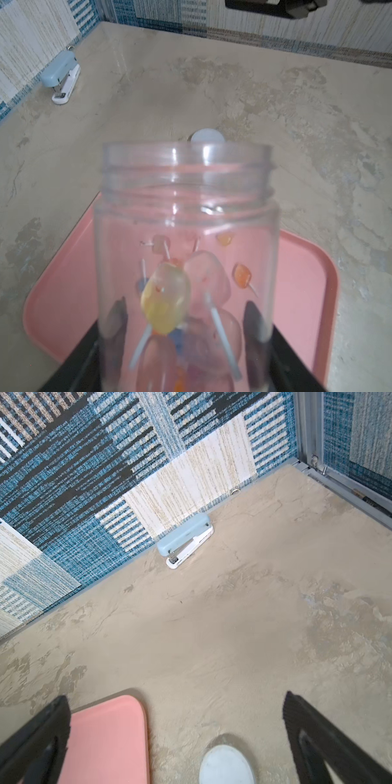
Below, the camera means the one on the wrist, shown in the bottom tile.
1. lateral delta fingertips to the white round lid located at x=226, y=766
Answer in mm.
From here, 46 millimetres to the right.
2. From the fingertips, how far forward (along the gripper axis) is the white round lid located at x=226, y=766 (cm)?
Looks like 5.7 centimetres.
